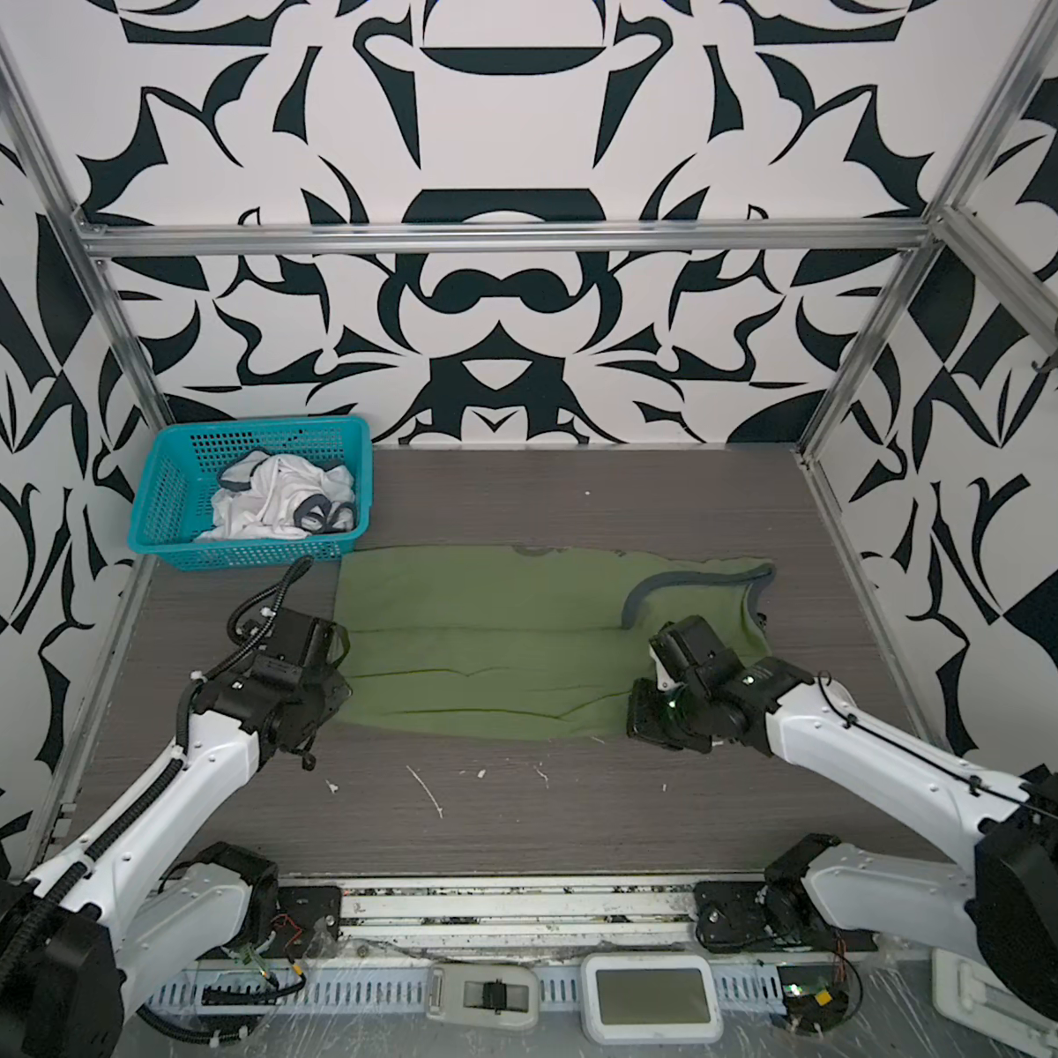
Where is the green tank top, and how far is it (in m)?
(467, 642), 0.962 m
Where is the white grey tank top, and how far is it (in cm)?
(259, 495), 103.5 cm
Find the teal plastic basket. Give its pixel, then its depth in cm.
(231, 495), 107.7 cm
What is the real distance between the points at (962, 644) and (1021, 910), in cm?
58.6
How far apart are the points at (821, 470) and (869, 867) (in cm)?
84.5
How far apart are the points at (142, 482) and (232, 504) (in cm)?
14.7
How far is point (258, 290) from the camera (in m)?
1.034
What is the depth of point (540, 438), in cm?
126.8
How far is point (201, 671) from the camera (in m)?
0.629
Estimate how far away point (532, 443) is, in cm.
127.5
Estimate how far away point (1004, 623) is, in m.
0.834
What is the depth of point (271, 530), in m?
0.967
